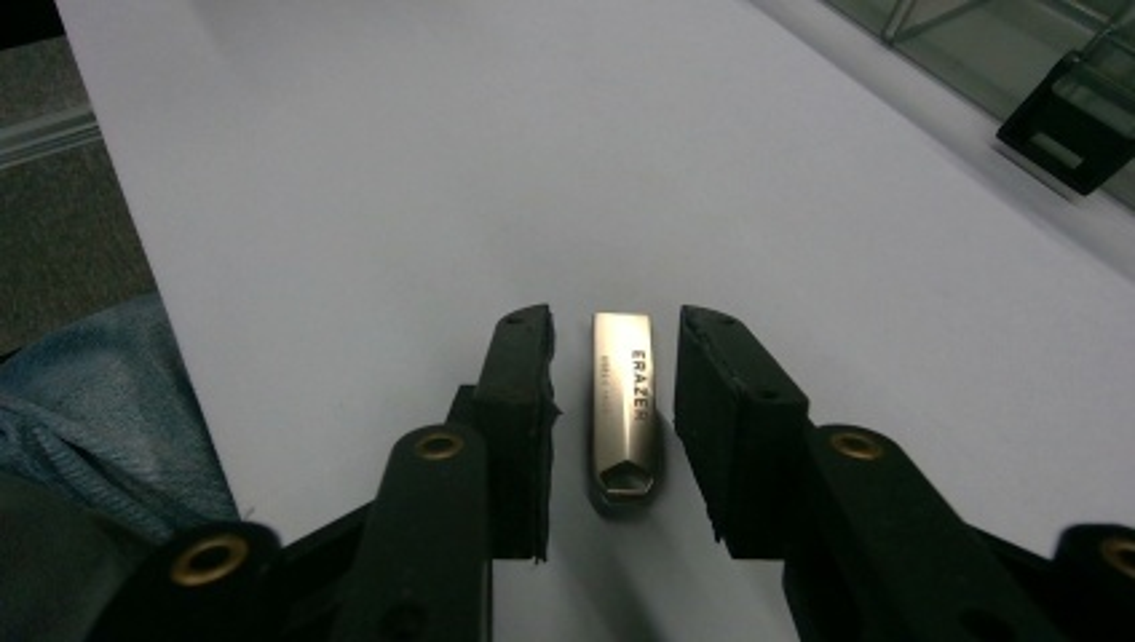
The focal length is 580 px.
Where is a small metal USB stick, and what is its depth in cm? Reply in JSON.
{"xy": [630, 407], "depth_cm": 11.0}
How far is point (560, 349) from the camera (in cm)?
12.3
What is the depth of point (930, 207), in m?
0.147
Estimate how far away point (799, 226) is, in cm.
14.3
